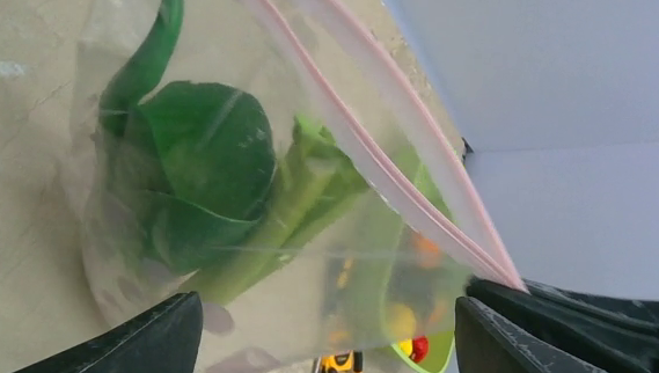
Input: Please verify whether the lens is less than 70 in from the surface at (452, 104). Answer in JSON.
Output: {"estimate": true}
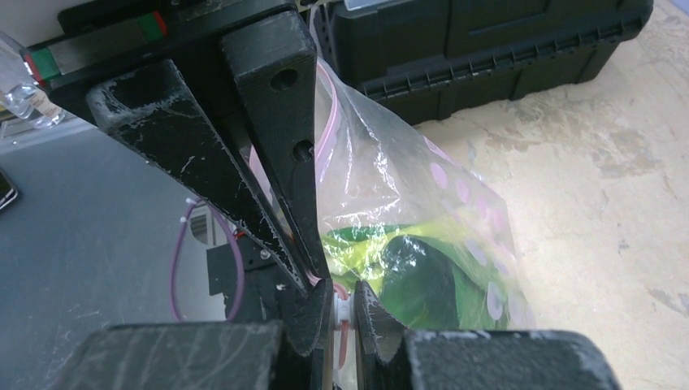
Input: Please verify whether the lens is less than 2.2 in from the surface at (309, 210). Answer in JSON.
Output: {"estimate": false}
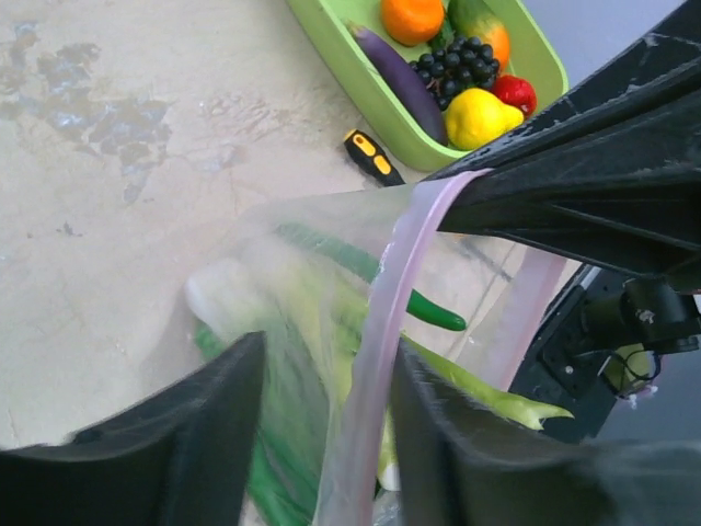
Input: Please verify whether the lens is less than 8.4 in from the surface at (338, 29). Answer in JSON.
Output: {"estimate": false}
